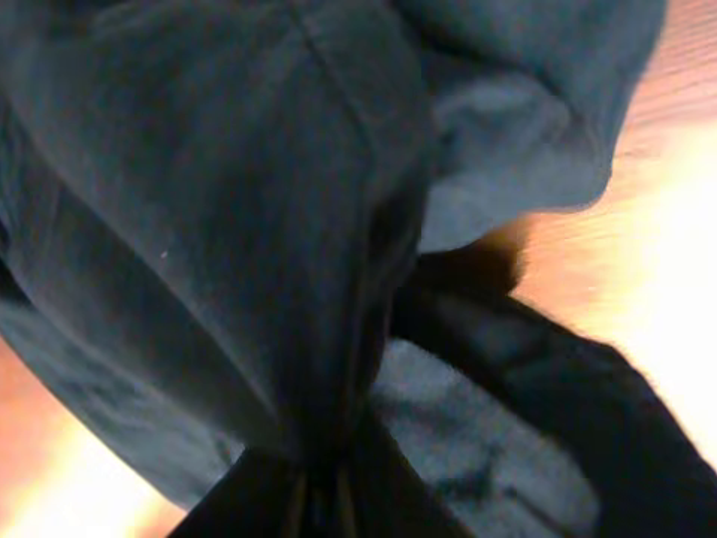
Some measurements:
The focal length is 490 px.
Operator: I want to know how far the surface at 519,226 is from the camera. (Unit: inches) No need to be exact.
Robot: 9 in
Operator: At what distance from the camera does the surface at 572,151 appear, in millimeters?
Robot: 179 mm
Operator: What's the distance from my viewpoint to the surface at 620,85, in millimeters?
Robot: 177 mm
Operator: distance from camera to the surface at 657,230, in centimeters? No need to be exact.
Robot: 20 cm
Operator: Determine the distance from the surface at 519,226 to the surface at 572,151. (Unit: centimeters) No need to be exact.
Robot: 5 cm
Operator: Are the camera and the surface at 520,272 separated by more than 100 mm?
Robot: yes
